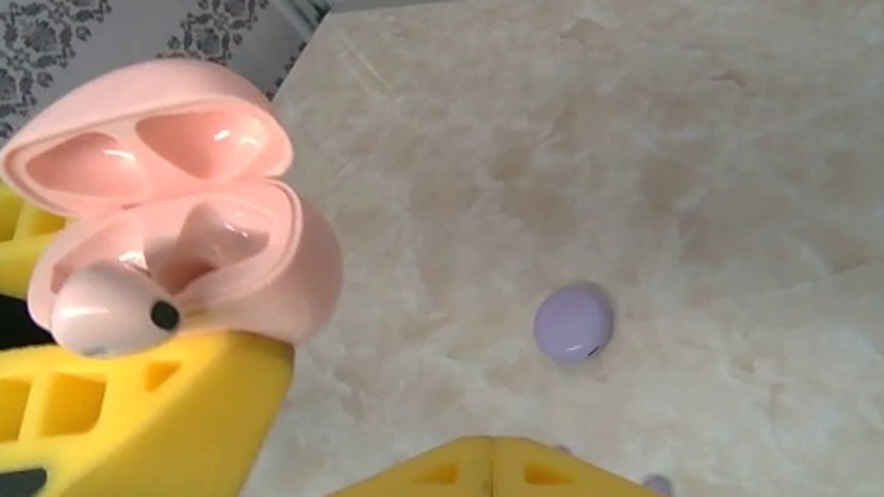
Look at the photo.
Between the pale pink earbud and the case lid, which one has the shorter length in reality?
pale pink earbud
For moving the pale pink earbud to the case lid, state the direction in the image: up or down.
up
